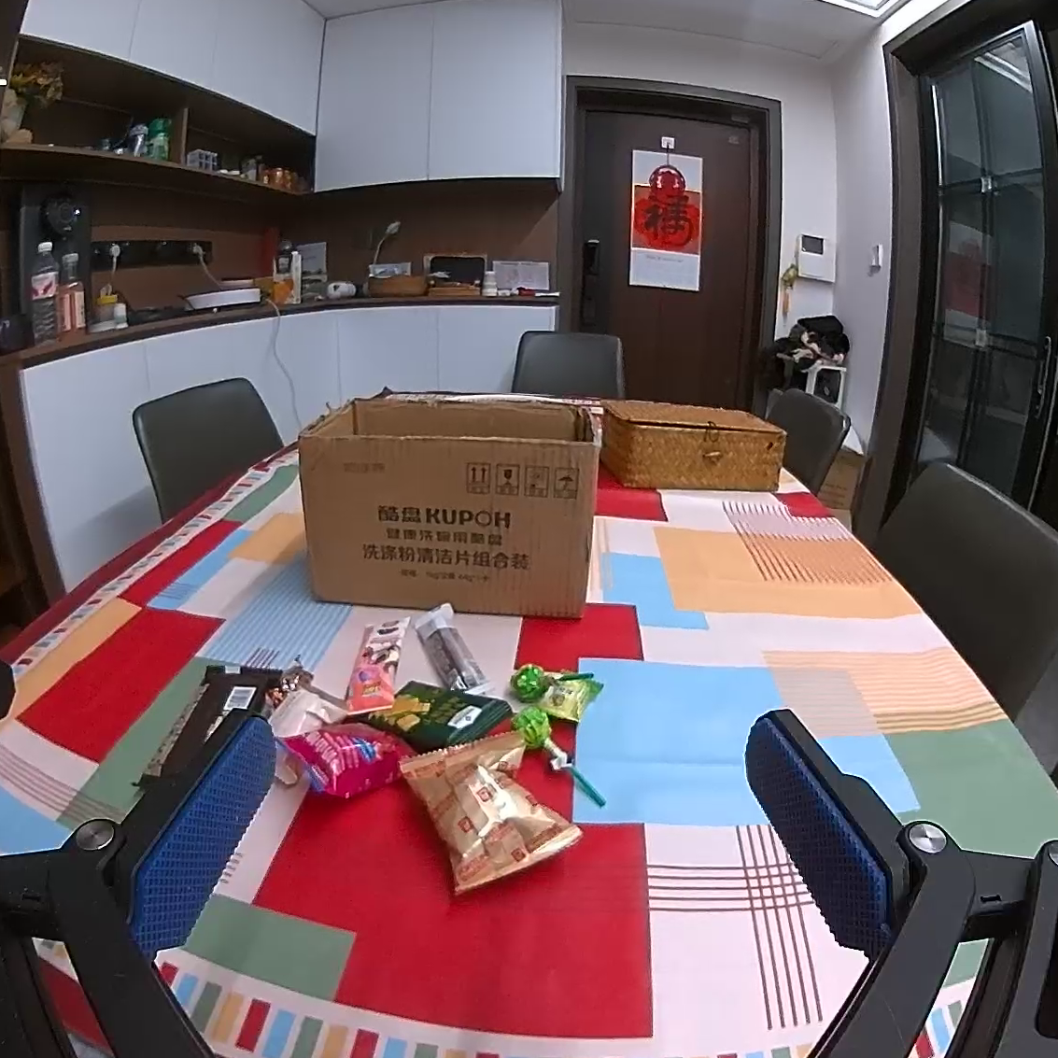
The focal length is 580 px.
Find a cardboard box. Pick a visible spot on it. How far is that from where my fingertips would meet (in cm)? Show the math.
Where the fingertips would meet: pixel (515, 701), depth ≈ 12.9 cm
Cardboard box: pixel (468, 503), depth ≈ 43.3 cm
Ahead = object depth - fingertip depth = 43.3 - 12.9 = 30.4 cm
Right of the fingertips ≈ -3.3 cm
Down from the fingertips ≈ -6.6 cm
Straight-line distance = sqrt(ahead^2 + right^2 + down^2) = sqrt(30.4^2 + (-3.3)^2 + (-6.6)^2) = 31.3 cm
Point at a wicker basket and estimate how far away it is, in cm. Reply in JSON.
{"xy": [655, 444], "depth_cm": 76.3}
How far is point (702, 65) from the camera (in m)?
1.818
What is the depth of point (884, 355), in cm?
172.5
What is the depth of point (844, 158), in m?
1.806
